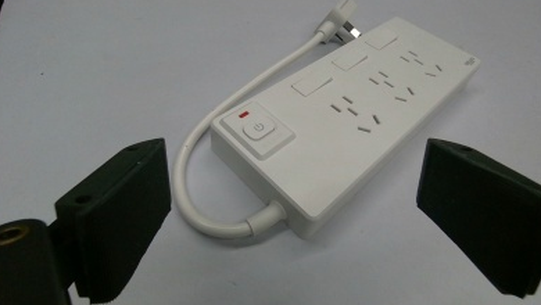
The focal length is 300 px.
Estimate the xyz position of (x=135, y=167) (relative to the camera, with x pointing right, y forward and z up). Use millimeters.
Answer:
(-37, 82, -4)

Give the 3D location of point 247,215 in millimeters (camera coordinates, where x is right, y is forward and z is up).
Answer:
(-13, 174, -36)

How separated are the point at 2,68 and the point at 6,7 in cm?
9.0

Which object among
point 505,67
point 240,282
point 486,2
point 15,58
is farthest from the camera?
point 486,2

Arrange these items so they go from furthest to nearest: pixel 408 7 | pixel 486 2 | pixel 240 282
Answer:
pixel 486 2 → pixel 408 7 → pixel 240 282

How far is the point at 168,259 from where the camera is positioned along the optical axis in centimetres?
15.5

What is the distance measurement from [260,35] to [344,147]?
0.528ft

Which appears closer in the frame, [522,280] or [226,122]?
[522,280]

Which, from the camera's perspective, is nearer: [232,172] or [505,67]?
[232,172]

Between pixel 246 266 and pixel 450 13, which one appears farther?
pixel 450 13

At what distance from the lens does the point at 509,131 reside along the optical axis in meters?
0.233

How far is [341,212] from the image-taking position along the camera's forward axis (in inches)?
7.05

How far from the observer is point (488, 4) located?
1.190ft

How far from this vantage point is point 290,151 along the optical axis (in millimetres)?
172

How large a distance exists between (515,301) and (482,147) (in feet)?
0.353

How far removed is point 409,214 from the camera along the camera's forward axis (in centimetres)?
18.2

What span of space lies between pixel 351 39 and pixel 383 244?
0.195m

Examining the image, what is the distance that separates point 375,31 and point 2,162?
286 millimetres

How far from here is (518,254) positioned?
0.069 m

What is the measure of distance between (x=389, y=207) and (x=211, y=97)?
146mm

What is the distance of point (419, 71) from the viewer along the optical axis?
229 mm

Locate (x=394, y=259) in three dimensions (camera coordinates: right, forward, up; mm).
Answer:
(68, 165, -59)

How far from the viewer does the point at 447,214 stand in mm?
88
